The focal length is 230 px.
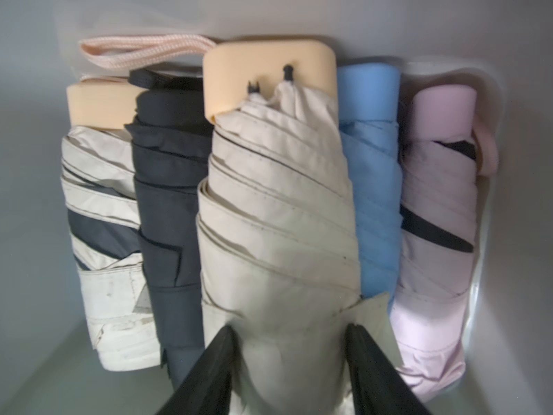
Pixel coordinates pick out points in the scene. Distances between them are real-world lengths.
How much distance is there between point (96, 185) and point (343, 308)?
0.451 ft

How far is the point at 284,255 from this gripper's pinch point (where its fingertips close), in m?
0.040

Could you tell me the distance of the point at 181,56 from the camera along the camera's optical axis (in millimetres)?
105

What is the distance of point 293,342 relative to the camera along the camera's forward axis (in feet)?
0.252

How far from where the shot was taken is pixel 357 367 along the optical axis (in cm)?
8.0

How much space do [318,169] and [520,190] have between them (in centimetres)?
10.1

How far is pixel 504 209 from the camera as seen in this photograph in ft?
0.358

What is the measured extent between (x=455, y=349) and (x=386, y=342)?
0.196 feet

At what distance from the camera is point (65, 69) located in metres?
0.124

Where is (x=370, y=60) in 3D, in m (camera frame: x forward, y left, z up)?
(0.105, -0.044, 0.064)

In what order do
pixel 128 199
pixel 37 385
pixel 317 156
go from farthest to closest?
pixel 37 385, pixel 128 199, pixel 317 156

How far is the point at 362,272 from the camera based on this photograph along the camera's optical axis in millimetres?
100

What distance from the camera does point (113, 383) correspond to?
0.169 m

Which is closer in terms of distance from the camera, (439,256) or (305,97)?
(305,97)

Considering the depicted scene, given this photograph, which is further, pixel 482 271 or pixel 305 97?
pixel 482 271

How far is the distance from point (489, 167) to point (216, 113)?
0.129 meters

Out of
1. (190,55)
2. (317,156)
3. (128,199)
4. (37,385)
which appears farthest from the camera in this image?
(37,385)

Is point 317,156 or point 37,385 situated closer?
point 317,156

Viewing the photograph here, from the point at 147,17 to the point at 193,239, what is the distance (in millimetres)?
77

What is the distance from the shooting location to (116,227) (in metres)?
0.133

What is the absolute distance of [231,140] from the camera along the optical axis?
81 millimetres

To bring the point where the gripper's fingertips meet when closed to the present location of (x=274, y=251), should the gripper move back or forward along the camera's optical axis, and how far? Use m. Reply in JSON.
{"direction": "back", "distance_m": 0.019}

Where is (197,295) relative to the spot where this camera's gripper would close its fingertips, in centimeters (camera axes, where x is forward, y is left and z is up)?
(1.5, 4.2, 1.2)

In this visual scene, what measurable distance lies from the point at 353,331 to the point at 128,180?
0.435 feet

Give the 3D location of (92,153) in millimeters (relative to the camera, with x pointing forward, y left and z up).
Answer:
(133, 99, 28)

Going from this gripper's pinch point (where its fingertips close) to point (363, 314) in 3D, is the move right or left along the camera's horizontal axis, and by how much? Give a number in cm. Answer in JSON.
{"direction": "right", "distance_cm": 2.7}

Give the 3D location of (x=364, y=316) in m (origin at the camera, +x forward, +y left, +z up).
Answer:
(0.088, -0.034, -0.039)
